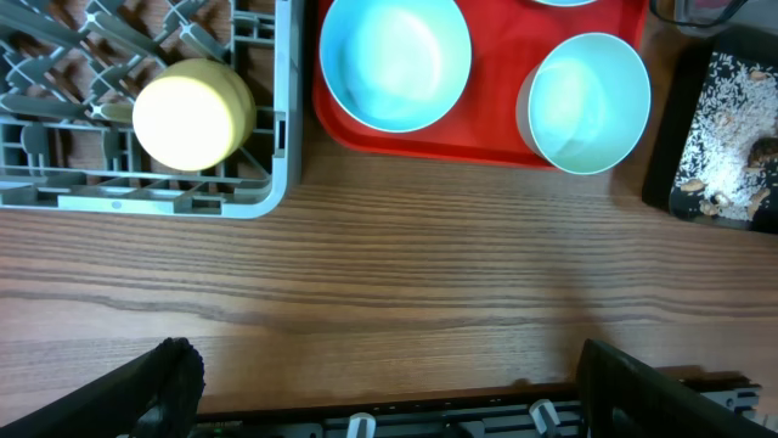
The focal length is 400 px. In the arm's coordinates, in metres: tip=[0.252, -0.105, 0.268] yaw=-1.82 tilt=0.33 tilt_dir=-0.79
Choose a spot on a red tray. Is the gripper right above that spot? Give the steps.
Red tray: pixel (519, 28)
Spot straight below the gripper: (337, 202)
Gap right in the image ≈ 0.169 m
Gap up in the image ≈ 0.162 m
Image right, in the arm's axes = (cos(yaw), sin(yaw)) = (cos(-1.82), sin(-1.82)) = (-0.247, -0.969)
Image up, in the arm's axes = (-sin(yaw), cos(yaw)) = (0.969, -0.247)
Move = gap right * image right + gap up * image up = 0.169 * (-0.247, -0.969) + 0.162 * (0.969, -0.247) = (0.115, -0.204) m
Goal = tip + move = (0.252, -0.105) + (0.115, -0.204) = (0.367, -0.309) m
Length of the move = sqrt(0.115^2 + (-0.204)^2) = 0.234 m
Lined up (within 0.02 m)? 0.234 >= 0.02, so no
